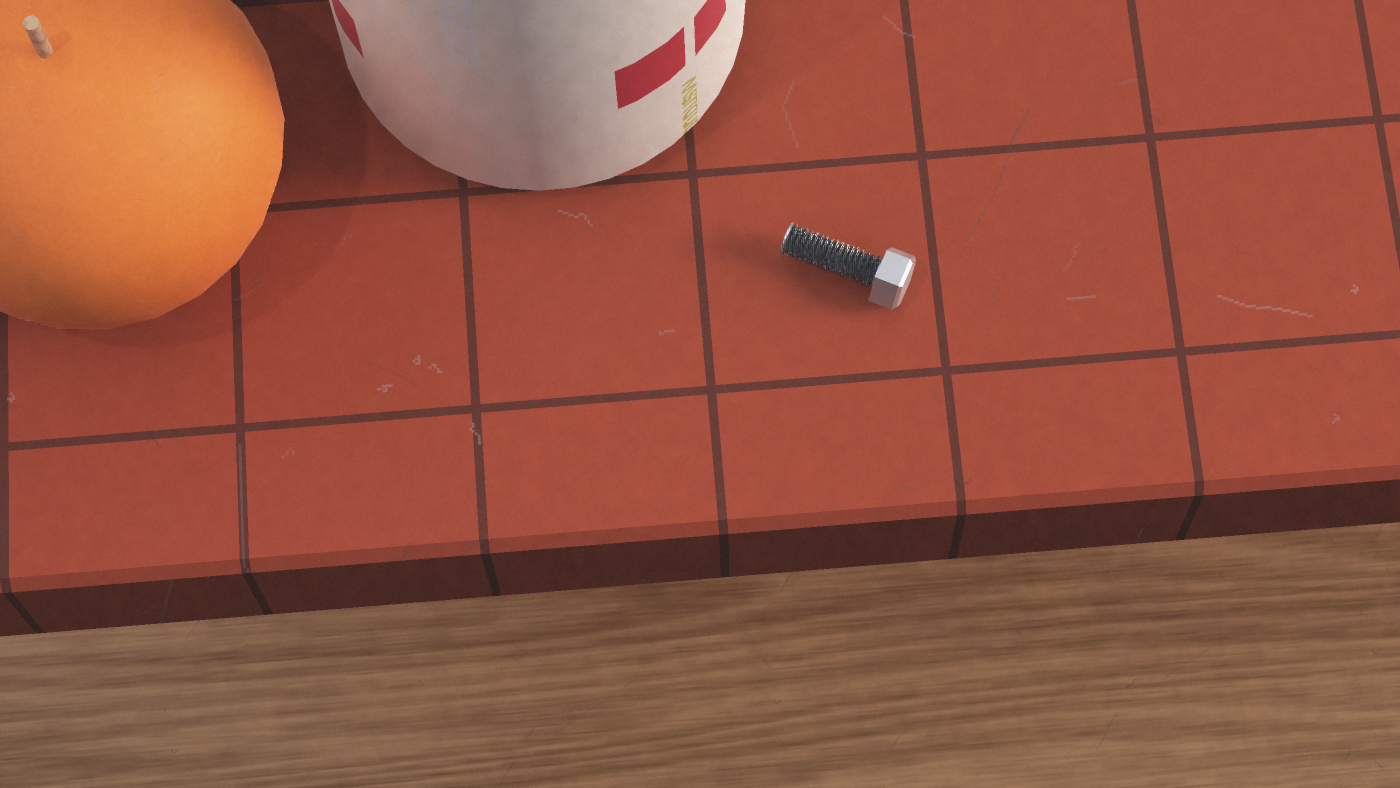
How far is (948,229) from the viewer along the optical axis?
54.2cm

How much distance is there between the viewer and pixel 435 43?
49.0 cm

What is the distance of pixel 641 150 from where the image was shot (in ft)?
1.75

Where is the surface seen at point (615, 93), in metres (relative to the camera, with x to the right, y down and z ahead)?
(-0.014, -0.050, 0.510)

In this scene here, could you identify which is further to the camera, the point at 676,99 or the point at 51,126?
the point at 676,99

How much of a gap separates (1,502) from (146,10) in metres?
0.09

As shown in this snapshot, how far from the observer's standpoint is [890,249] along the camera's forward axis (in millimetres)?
533

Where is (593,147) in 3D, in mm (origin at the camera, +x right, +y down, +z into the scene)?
(-18, -42, 526)

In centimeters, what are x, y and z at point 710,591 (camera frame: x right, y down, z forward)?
(0.4, 7.5, 116.5)

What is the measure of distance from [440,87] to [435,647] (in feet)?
2.20

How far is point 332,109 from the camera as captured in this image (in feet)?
1.81

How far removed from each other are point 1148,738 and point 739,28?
0.65 m

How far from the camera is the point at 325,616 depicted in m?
1.16

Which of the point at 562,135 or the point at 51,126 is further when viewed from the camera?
the point at 562,135

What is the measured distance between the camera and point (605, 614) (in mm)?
1162

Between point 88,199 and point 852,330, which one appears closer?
point 88,199

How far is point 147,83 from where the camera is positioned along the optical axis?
490 millimetres

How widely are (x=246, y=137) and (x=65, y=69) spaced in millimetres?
32

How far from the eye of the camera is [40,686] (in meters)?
1.16

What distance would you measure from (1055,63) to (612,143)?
84 millimetres

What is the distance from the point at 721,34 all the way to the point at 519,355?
0.215 feet
